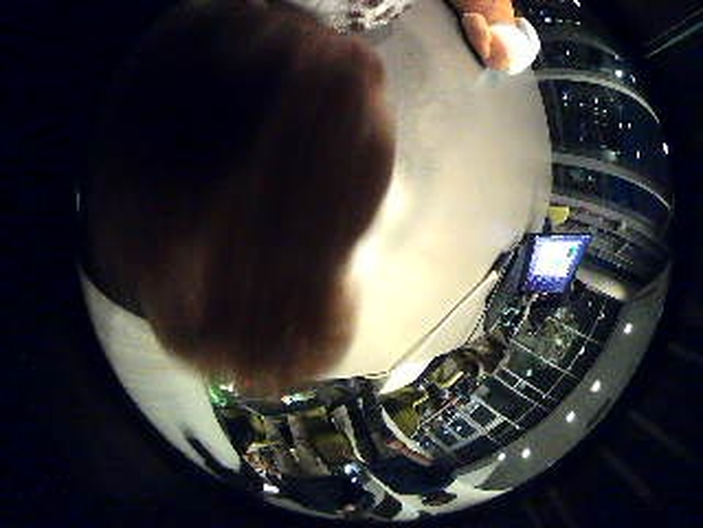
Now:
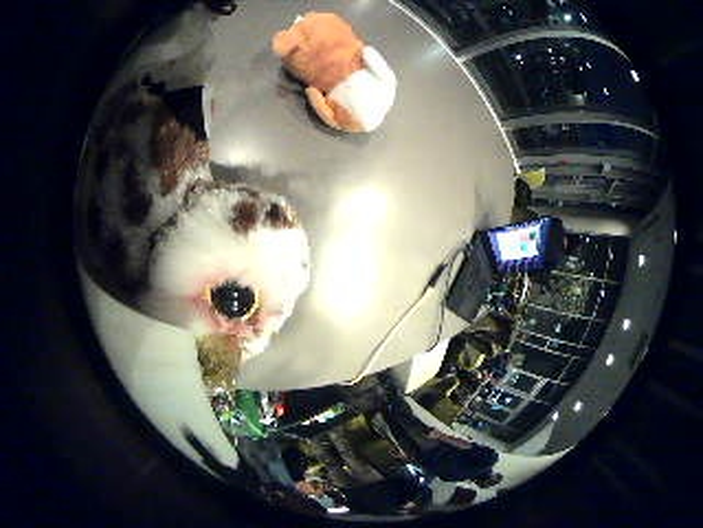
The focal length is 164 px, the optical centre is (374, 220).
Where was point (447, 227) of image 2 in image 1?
[516, 213]
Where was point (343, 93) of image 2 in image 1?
[502, 32]
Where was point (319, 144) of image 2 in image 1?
[463, 56]
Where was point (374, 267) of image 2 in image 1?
[475, 217]
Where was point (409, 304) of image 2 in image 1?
[473, 285]
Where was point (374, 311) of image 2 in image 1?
[453, 279]
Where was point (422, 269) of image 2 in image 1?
[495, 247]
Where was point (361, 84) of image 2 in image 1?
[516, 36]
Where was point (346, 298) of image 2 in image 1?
[442, 246]
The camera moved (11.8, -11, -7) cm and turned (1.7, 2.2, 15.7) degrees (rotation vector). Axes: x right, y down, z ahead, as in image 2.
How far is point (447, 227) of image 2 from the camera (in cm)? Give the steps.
In image 1: (516, 213)
Lens distortion: too large to triangulate
Estimated depth: about 38.3 cm
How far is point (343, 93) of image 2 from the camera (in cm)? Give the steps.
In image 1: (502, 32)
Lens distortion: too large to triangulate
Estimated depth: about 15.4 cm
